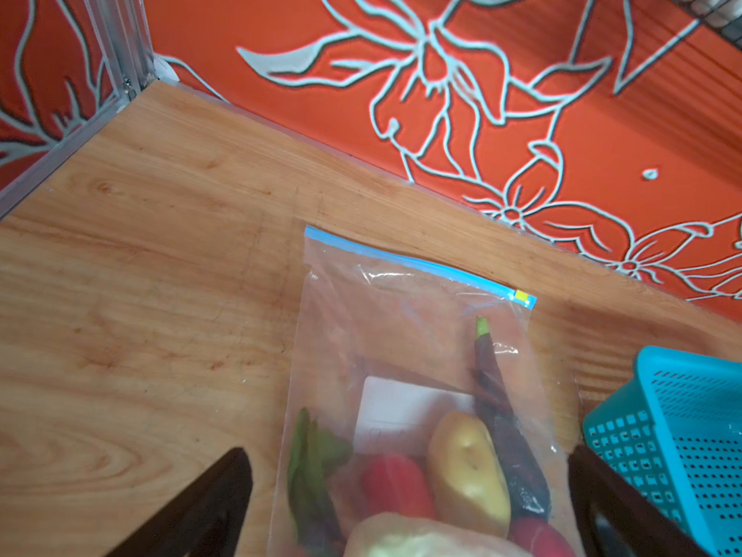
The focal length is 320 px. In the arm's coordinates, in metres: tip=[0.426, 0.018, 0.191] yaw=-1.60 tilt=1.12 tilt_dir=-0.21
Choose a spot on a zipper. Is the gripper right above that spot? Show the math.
Zipper: pixel (412, 262)
Where the gripper would land: (315, 500)
Error right in the picture ≈ 0.070 m
Error up in the picture ≈ 0.204 m
Picture right, in the arm's axes = (cos(yaw), sin(yaw)) = (cos(-1.60), sin(-1.60)) = (-0.029, -1.000)
Picture up, in the arm's axes = (-sin(yaw), cos(yaw)) = (1.000, -0.029)
Move = error right × picture right + error up × picture up = 0.070 × (-0.029, -1.000) + 0.204 × (1.000, -0.029) = (0.202, -0.076) m
Goal = tip + move = (0.426, 0.018) + (0.202, -0.076) = (0.628, -0.058) m
Distance to move = √(0.202² + (-0.076)²) = 0.216 m
Lined up (within 0.02 m)? 0.216 ≥ 0.02, so no
